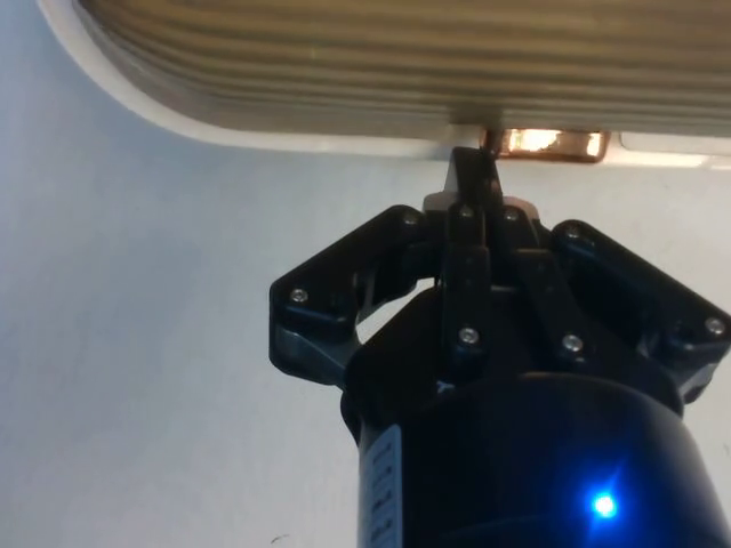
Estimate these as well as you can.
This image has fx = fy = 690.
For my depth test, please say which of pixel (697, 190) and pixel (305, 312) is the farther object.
Pixel (697, 190)
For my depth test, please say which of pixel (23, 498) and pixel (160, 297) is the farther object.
Pixel (23, 498)
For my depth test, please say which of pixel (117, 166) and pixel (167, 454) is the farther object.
Pixel (167, 454)
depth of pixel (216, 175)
~413 mm
